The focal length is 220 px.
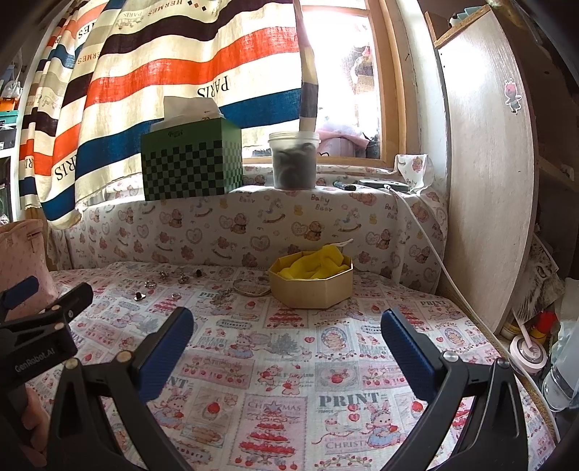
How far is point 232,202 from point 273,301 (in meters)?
0.18

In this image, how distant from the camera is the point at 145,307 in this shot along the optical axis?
0.27m

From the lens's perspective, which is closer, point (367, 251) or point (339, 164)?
point (367, 251)

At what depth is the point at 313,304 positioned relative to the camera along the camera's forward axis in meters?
0.27

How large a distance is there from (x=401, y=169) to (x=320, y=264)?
0.929 feet

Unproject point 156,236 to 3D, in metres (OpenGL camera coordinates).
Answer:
(-0.272, 0.018, -0.401)

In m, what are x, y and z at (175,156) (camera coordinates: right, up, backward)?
(-0.194, 0.151, -0.325)

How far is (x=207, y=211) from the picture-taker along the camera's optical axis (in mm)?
381

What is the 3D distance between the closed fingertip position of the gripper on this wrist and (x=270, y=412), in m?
0.10

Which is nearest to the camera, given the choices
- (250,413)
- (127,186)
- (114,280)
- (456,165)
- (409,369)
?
(409,369)

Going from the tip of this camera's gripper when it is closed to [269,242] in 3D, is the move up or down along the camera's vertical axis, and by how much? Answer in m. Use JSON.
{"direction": "up", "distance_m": 0.039}

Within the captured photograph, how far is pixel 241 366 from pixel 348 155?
526 millimetres

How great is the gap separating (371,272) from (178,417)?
375 mm

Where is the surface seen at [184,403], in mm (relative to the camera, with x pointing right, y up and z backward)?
(-89, -137, -140)

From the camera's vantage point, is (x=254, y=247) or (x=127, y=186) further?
(x=127, y=186)

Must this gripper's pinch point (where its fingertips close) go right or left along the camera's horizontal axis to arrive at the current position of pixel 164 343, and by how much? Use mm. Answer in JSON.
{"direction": "left", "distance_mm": 50}

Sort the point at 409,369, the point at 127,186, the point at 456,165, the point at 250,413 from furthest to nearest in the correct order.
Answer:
the point at 127,186, the point at 456,165, the point at 250,413, the point at 409,369

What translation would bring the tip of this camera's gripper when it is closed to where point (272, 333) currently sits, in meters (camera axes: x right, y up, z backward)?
(-0.019, -0.064, -0.108)

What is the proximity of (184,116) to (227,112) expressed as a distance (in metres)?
0.11

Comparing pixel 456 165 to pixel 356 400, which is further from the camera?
pixel 456 165

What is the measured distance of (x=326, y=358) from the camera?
0.643 ft

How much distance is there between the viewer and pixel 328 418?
0.13 m

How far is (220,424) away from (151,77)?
0.55m

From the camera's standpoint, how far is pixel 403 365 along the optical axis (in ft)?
0.25

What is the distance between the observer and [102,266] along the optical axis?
43.3 centimetres

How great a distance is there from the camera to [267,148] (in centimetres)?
43.7

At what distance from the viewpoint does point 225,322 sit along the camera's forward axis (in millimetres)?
251
